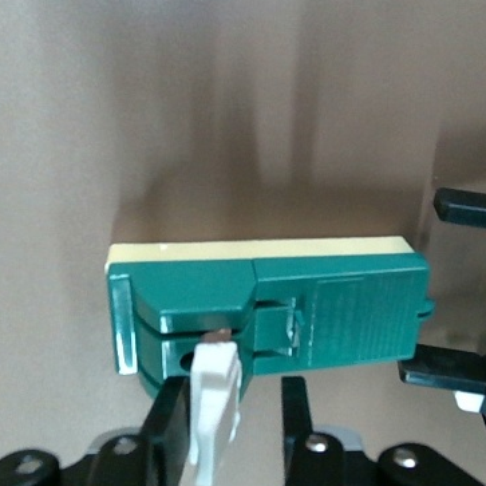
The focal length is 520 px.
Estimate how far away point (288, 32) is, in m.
0.178
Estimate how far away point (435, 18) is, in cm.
18.5
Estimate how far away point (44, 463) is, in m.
0.109
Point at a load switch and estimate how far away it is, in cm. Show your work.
Location: (214, 403)
Opposite edges: (213, 481), (216, 342)
Span in pixels = √((216 − 213)² + (481 − 342)²) = 139 px
Actual span ≈ 4.0 cm
Distance = focal length × actual span / span in pixels = 520 × 4.0 / 139 = 15.0 cm
